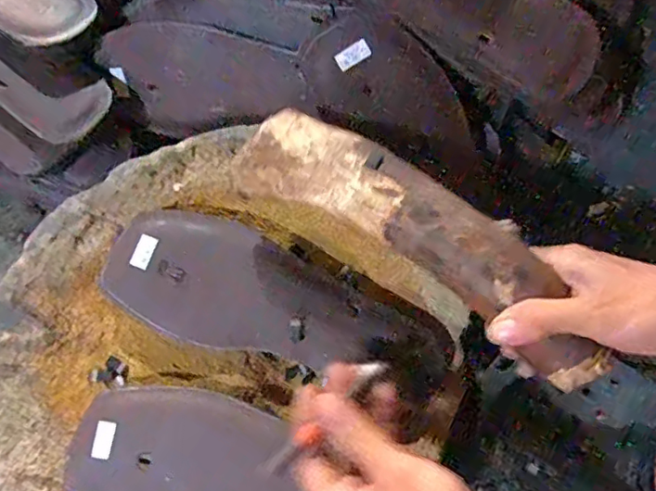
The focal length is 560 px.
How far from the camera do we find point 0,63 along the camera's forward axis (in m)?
0.445

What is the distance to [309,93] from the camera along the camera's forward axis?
0.529 metres

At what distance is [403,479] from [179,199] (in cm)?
26.6

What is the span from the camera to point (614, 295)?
0.315 meters

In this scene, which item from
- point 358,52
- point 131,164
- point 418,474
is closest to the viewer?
point 418,474

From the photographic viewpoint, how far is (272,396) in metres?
0.410

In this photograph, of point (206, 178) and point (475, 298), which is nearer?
point (475, 298)

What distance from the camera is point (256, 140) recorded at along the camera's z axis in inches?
14.50

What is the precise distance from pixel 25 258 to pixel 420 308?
30.1 centimetres

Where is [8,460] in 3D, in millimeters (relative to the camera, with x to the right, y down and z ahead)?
(-226, 153, 404)

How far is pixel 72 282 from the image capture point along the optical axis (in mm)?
429

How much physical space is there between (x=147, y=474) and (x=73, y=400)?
3.16 inches

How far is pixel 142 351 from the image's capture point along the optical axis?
1.420 ft

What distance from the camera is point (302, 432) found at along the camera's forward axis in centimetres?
33.5

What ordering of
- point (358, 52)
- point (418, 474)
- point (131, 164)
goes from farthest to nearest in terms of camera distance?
1. point (131, 164)
2. point (358, 52)
3. point (418, 474)

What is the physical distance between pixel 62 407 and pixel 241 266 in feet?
0.546

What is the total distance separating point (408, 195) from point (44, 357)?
29.4cm

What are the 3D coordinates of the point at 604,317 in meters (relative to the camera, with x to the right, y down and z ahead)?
(0.157, 0.041, 0.310)

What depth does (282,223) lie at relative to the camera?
445 mm

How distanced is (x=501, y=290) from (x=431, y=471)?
0.115 meters

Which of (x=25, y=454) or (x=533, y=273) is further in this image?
(x=25, y=454)

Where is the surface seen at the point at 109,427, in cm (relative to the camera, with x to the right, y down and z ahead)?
(-15.4, 12.9, 39.9)

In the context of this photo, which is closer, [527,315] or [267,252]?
[527,315]
